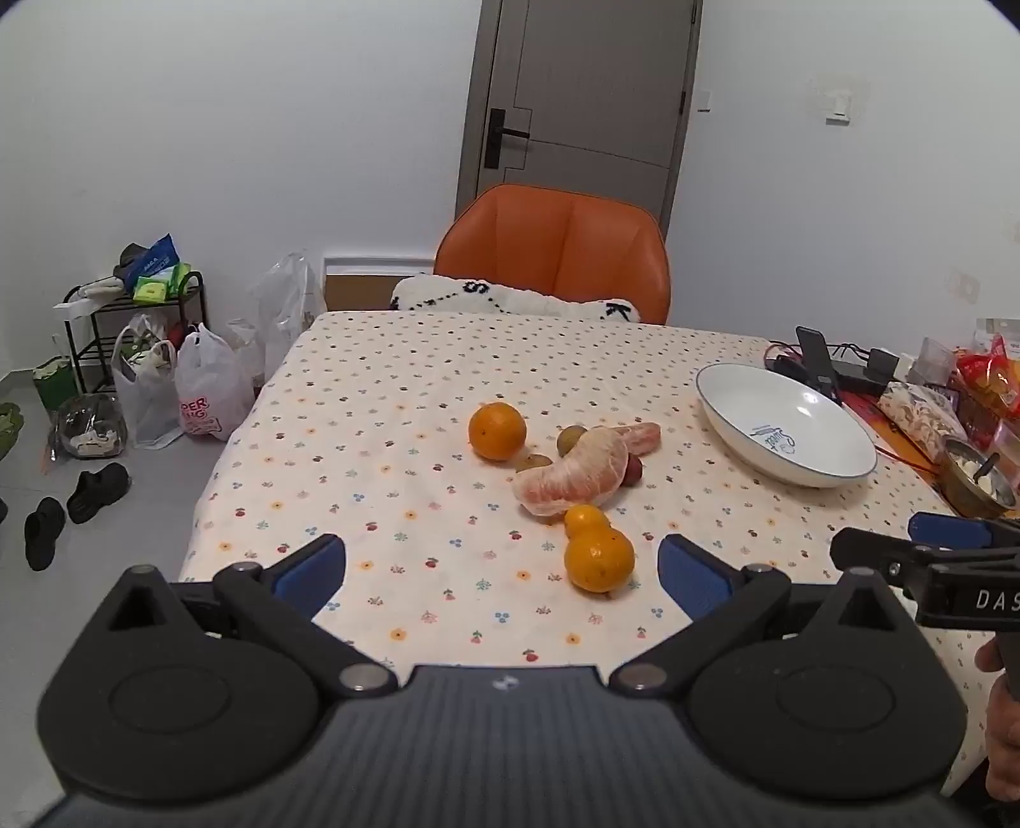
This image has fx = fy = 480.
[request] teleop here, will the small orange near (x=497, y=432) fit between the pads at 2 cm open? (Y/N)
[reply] N
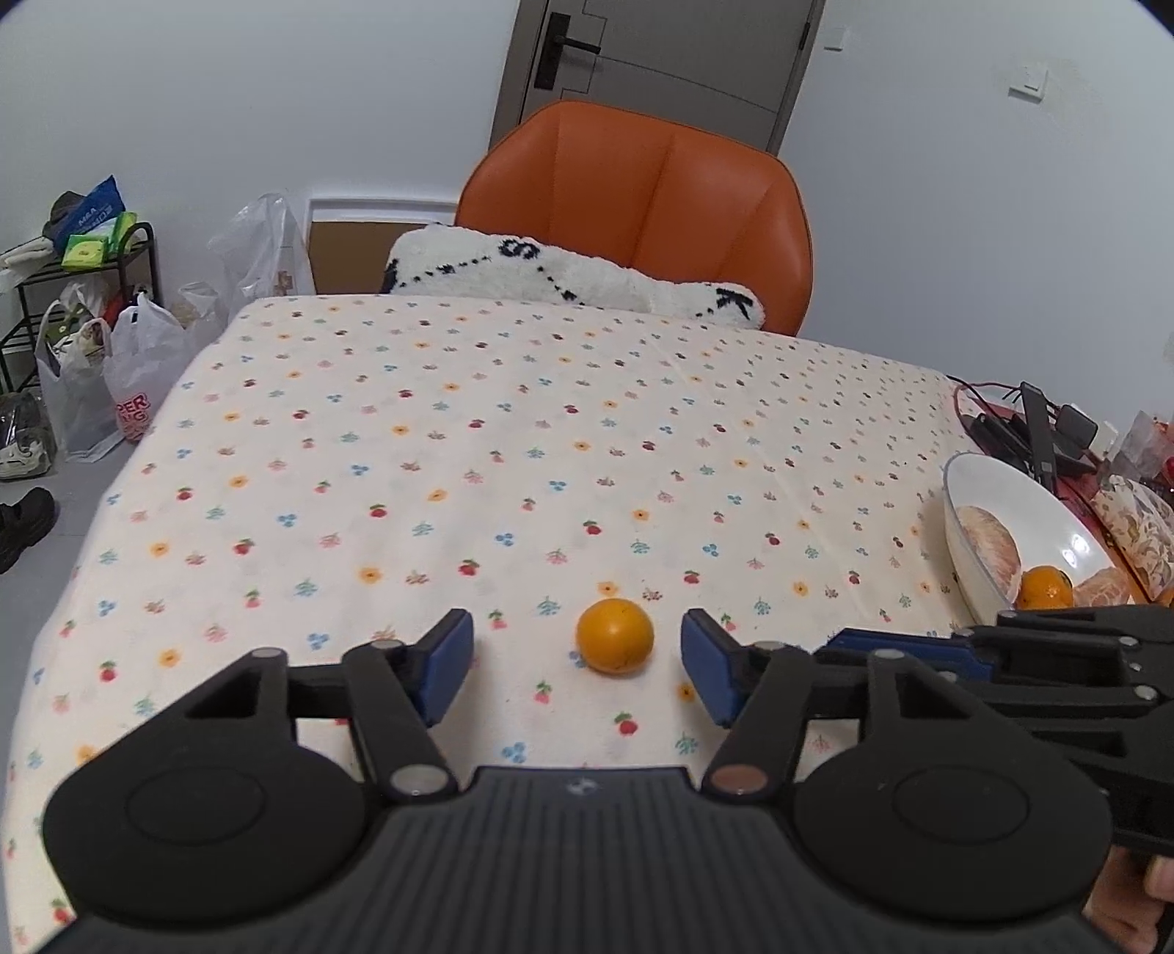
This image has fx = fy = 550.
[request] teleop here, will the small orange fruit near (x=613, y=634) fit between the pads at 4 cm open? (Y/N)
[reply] Y
